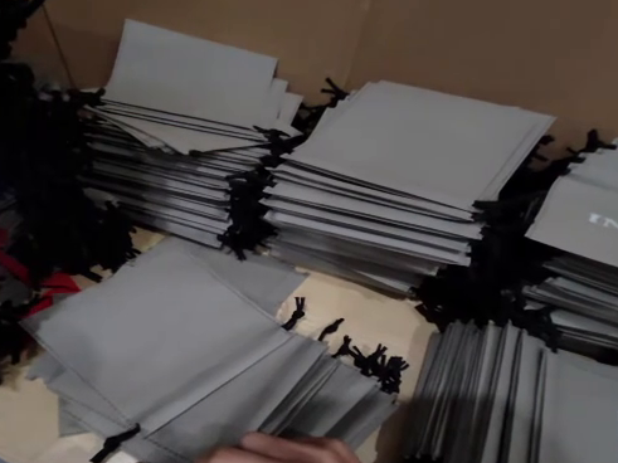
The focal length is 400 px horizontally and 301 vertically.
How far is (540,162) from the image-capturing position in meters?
0.47

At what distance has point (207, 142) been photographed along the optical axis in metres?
0.41

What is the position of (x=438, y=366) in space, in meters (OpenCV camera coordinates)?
(0.115, 0.157, 0.332)

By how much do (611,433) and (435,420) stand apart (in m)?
0.14

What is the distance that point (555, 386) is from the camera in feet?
0.97

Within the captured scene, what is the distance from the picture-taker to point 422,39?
56.8cm

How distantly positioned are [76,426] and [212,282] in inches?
7.91

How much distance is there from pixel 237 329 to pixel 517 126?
34.7 cm

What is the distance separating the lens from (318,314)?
0.39 m

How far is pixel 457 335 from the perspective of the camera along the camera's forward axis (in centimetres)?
36.0

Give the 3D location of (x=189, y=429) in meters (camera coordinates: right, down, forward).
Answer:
(-0.090, 0.197, 0.257)

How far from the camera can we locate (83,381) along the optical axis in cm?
27.5

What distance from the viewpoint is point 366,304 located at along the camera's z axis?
411mm

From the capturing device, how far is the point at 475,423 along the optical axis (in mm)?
255

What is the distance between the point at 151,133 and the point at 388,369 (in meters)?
0.36

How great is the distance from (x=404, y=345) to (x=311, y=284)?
4.99 inches

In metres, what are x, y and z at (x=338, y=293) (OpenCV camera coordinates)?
(0.031, 0.088, 0.418)

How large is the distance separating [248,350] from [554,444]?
0.25 m
